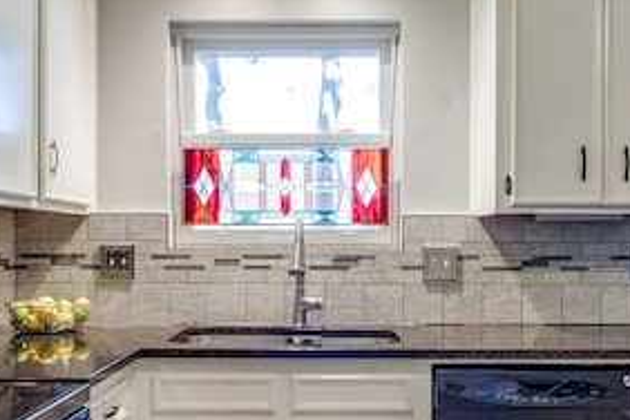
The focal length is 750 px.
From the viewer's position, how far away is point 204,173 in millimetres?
2879

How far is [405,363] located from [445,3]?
4.48ft

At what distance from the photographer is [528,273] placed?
8.91 ft

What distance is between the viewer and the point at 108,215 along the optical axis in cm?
276

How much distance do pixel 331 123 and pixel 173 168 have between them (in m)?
0.62

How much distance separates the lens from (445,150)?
2786 mm

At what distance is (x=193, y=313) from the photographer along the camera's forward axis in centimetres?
272

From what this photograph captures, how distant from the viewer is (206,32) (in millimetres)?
2879

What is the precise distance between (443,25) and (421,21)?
0.08 m

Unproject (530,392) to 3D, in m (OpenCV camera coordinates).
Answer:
(0.61, 0.52, 2.11)

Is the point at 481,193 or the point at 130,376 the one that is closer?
the point at 130,376

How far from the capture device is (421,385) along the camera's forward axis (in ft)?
7.04

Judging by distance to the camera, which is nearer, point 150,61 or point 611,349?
point 611,349

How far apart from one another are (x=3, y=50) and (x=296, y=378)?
1.18 m

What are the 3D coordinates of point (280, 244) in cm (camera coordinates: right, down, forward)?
(-13, 13, 276)

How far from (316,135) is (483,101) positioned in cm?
64

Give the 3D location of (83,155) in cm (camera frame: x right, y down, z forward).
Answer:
(-80, -19, 262)

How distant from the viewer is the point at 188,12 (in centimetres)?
280

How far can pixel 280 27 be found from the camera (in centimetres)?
286

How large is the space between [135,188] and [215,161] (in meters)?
0.32

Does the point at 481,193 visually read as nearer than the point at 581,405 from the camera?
No
